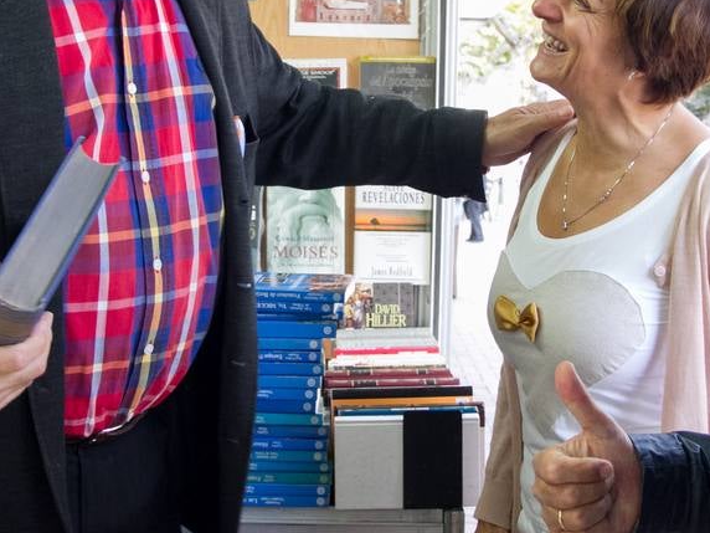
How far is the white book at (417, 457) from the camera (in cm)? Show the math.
Endpoints: (332, 457), (484, 457)
Real span ≈ 27.3 cm
Span in pixels = 484 − 332 = 152 px
Focal length ≈ 1080 px
Depth = focal length × real span ÷ span in pixels = 1080 × 27.3 ÷ 152 = 194.0 cm
